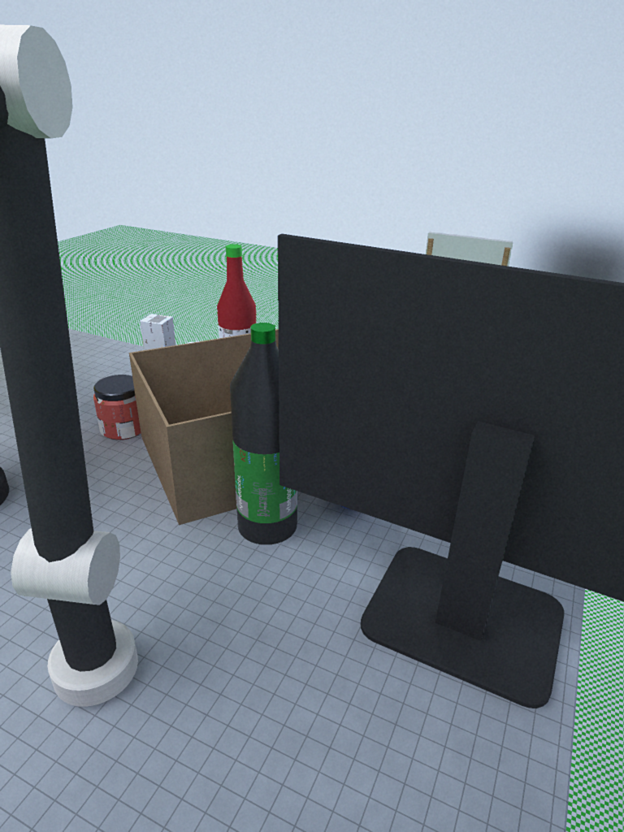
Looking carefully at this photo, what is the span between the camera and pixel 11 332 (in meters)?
0.438

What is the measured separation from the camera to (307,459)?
700 millimetres

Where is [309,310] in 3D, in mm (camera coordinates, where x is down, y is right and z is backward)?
(-111, -2, -603)

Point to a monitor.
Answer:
[410,418]

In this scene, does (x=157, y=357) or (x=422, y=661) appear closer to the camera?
(x=422, y=661)

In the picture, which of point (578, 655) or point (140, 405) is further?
point (140, 405)

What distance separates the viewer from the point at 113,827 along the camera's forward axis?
50.1 cm

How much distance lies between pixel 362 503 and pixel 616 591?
0.281 m

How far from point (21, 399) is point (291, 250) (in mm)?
290

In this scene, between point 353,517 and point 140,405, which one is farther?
point 140,405

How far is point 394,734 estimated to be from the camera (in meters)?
0.578

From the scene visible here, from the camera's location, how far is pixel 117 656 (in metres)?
0.609

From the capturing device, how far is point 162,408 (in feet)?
3.368

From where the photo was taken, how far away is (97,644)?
0.582 metres

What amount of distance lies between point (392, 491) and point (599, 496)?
0.704 ft

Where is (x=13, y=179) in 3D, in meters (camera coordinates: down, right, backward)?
(-0.165, -0.209, -0.400)

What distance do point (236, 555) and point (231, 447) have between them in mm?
151

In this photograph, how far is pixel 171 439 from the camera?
76.7 centimetres

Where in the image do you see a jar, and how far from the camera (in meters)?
(117, 407), 0.994 meters
